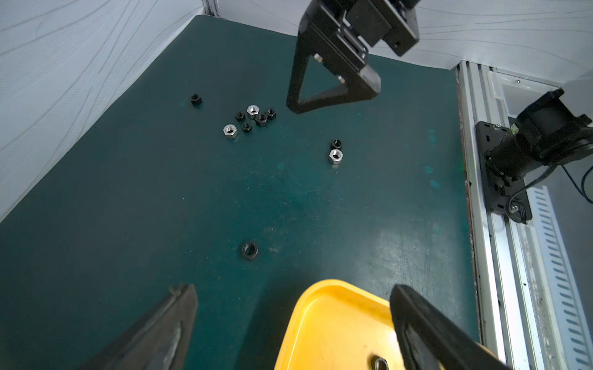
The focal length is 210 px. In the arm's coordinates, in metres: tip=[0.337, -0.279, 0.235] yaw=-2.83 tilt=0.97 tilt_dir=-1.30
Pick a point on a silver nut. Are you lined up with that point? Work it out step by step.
Silver nut: at (252, 109)
Going straight down, the gripper lands at: (285, 299)
Offset right in the picture ≈ -0.073 m
Offset up in the picture ≈ 0.320 m
Picture right, in the arm's axes = (cos(yaw), sin(yaw)) = (cos(-2.83), sin(-2.83)) = (-0.952, -0.307)
Picture up, in the arm's axes = (-sin(yaw), cos(yaw)) = (0.307, -0.952)
Move = offset right × picture right + offset up × picture up = -0.073 × (-0.952, -0.307) + 0.320 × (0.307, -0.952) = (0.168, -0.282) m
Target = tip + move = (0.337, -0.279) + (0.168, -0.282) = (0.505, -0.561) m
Distance to move = √(0.168² + (-0.282)²) = 0.328 m
Lined up (within 0.02 m)? 0.328 ≥ 0.02, so no
